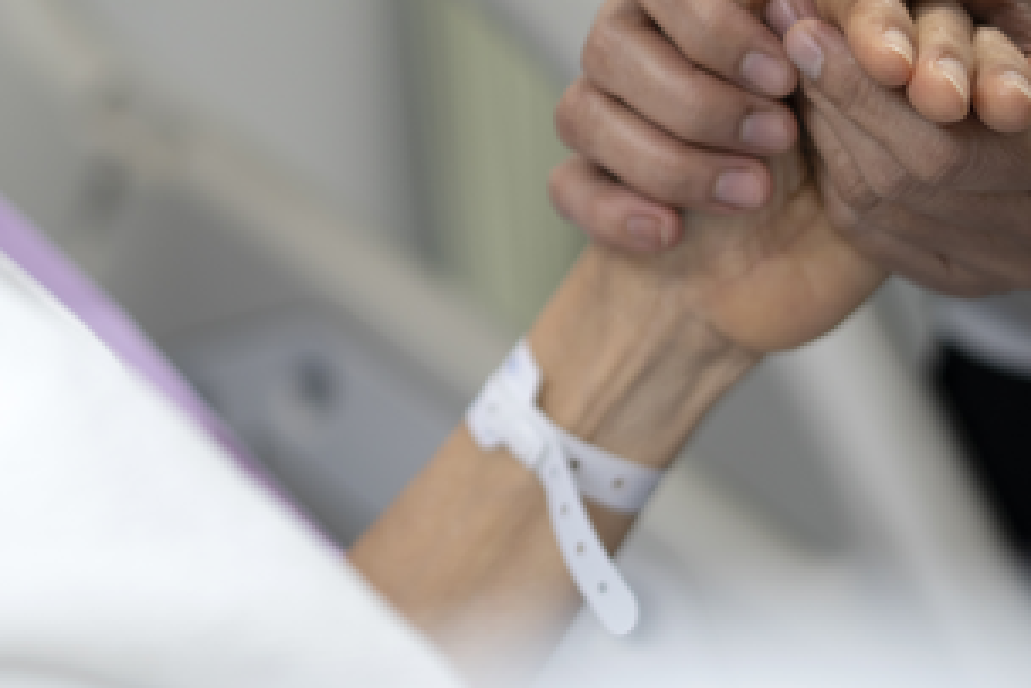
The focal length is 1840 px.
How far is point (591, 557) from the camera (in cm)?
53.4
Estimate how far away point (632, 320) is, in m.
0.546
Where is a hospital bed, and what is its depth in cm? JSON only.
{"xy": [422, 344], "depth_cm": 77.8}
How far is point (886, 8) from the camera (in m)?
0.442
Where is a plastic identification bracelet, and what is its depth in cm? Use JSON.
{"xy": [564, 482], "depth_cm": 54.2}
